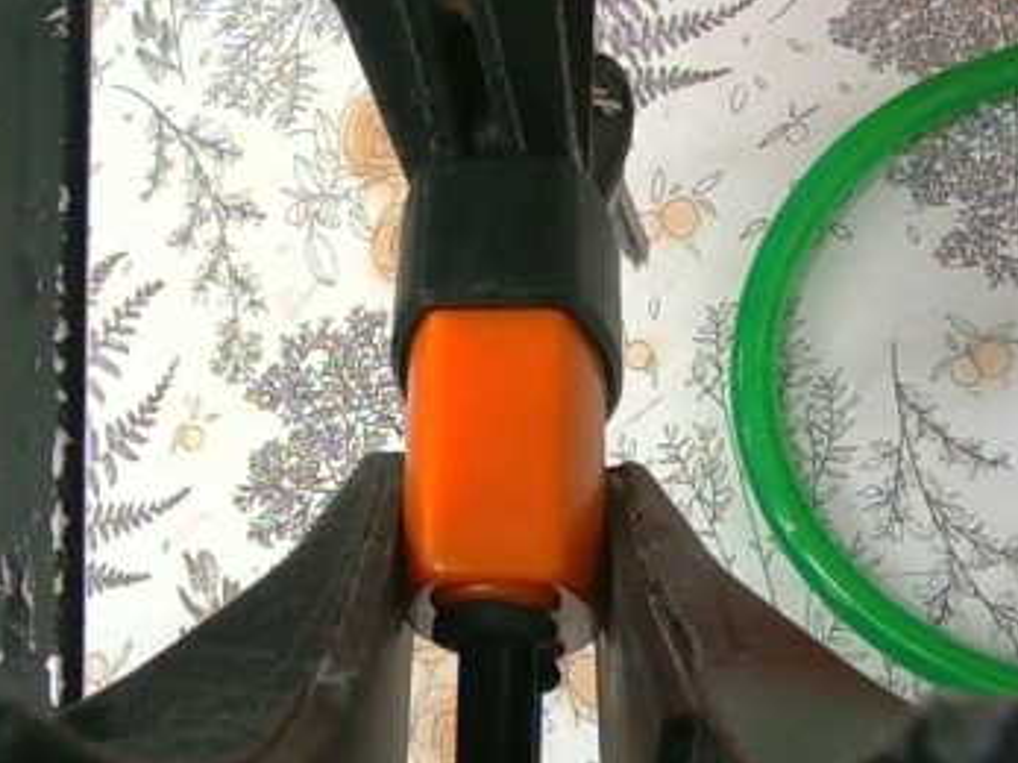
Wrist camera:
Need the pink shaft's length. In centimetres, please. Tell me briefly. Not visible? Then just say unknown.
unknown

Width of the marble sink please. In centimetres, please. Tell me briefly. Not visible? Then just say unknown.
unknown

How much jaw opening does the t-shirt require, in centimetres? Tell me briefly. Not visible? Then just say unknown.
unknown

